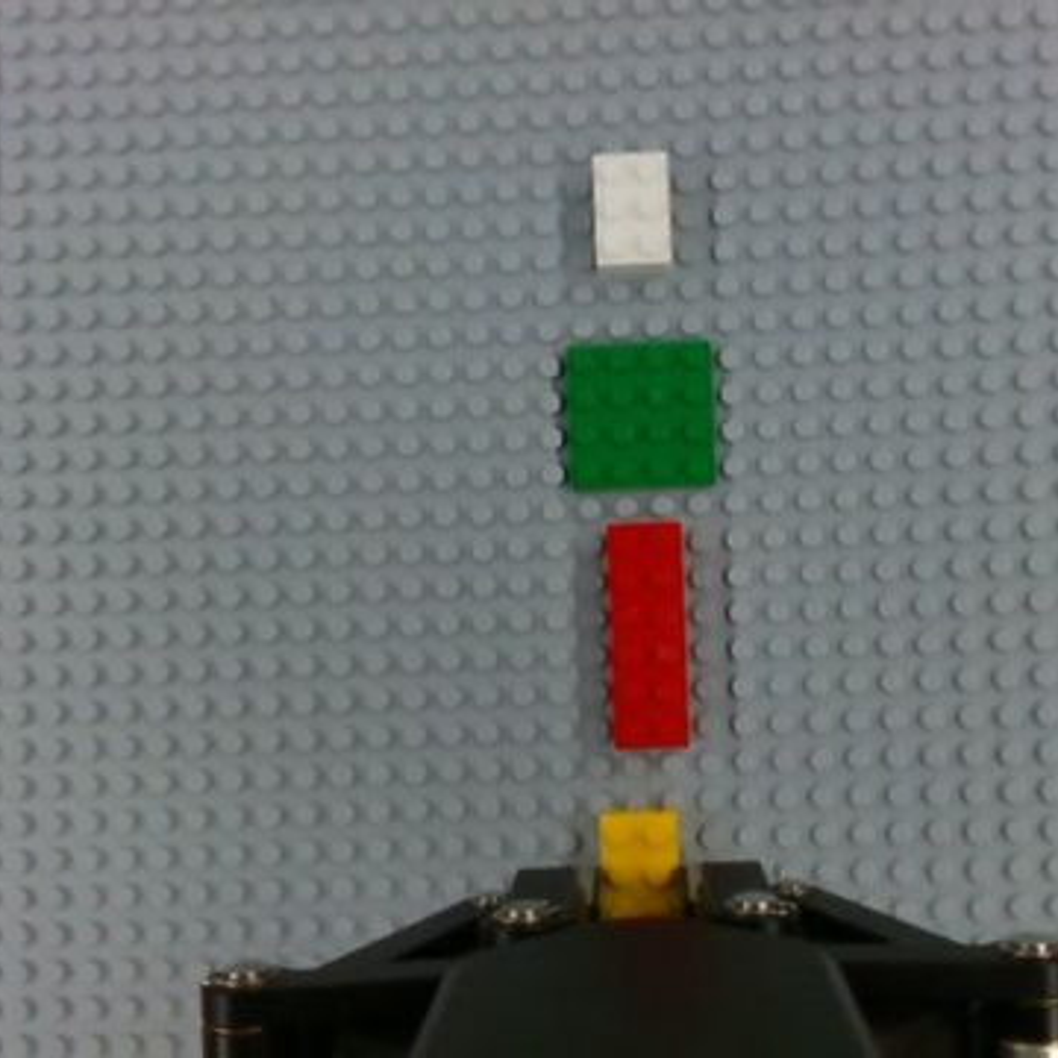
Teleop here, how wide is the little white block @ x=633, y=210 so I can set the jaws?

1.6 cm

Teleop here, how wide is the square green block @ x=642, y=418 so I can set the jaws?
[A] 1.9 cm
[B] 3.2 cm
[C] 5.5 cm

[B]

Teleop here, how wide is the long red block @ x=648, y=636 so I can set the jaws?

1.6 cm

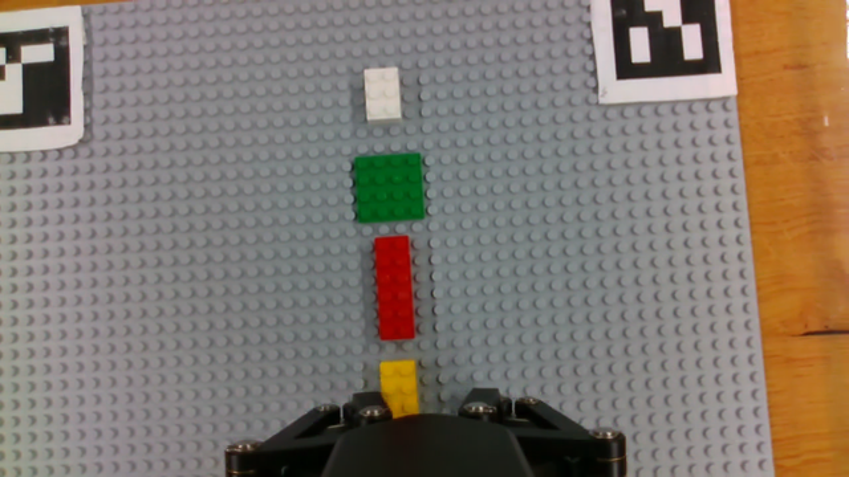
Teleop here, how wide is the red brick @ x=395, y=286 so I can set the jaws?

1.6 cm

